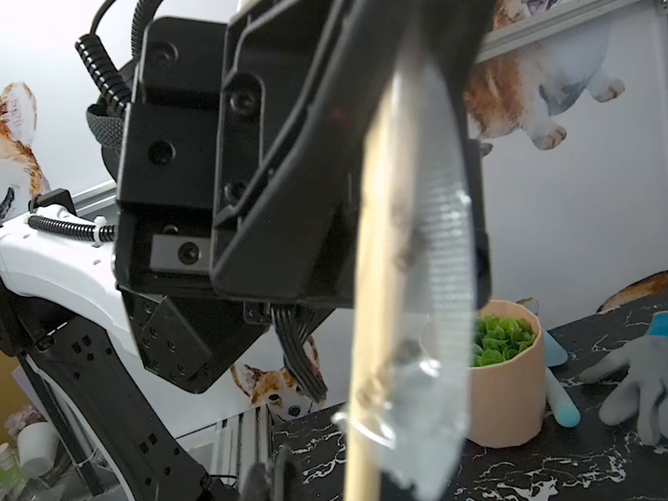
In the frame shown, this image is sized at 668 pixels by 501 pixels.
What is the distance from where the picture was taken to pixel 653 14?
68.9 cm

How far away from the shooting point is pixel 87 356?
15.58 inches

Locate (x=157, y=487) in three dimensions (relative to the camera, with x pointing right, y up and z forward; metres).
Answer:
(-0.159, -0.195, 0.404)

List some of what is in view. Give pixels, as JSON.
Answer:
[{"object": "bare chopsticks", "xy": [372, 377]}, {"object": "packaging", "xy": [442, 235]}]

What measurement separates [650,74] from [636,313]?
12.67 inches

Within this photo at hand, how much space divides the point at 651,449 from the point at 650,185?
15.46 inches

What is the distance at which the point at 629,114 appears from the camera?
2.384 feet

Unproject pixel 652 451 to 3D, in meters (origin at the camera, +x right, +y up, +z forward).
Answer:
(0.327, -0.193, 0.541)

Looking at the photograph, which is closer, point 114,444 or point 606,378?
point 114,444

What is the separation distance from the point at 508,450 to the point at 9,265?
1.826 ft

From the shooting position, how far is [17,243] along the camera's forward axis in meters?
0.302

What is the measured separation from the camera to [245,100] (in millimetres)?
101

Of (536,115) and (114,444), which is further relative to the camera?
(536,115)

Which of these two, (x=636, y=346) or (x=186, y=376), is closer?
(x=186, y=376)

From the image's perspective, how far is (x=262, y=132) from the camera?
94 mm

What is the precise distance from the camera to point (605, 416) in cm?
57.5

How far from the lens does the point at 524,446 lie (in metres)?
0.586

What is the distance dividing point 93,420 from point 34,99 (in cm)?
42.6
